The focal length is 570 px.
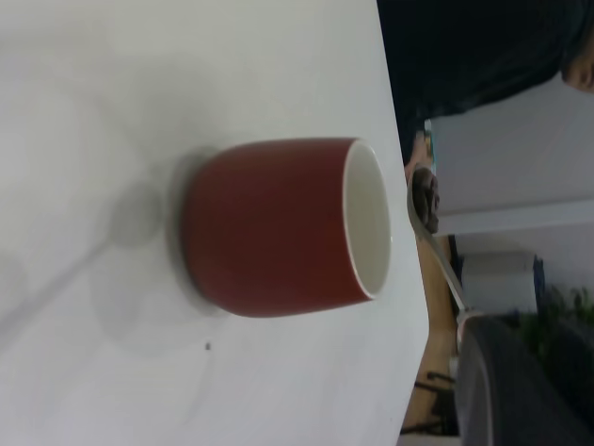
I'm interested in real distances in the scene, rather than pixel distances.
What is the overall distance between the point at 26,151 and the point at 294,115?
26.0 cm

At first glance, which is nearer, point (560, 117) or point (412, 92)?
point (412, 92)

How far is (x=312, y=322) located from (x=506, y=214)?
3.630ft

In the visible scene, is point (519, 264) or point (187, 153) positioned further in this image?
point (519, 264)

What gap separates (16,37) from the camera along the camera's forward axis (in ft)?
0.707

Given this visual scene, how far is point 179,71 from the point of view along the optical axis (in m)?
0.309

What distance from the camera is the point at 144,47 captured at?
28.4 cm

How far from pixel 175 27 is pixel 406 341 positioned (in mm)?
516

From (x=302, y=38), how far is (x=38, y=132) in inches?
12.13

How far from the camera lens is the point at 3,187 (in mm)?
203

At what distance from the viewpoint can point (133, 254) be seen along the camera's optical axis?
26.1 cm

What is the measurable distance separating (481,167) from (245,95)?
1152mm

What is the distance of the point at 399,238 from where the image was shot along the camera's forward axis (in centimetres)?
73.4

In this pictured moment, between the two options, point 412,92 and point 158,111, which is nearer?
point 158,111

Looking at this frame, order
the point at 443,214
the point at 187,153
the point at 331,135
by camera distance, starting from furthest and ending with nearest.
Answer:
1. the point at 443,214
2. the point at 331,135
3. the point at 187,153

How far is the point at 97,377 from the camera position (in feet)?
0.768

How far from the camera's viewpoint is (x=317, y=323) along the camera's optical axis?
1.476 ft

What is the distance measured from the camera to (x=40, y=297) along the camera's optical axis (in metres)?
0.212

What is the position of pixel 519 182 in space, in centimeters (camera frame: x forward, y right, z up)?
(139.5, 53.5, 9.8)

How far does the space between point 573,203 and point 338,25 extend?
0.993 metres

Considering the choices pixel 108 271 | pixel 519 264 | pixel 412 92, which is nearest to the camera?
pixel 108 271

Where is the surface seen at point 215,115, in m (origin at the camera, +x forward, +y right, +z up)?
(0.338, -0.048, 0.063)

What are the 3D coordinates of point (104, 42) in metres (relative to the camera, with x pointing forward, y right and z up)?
(0.259, -0.085, 0.080)
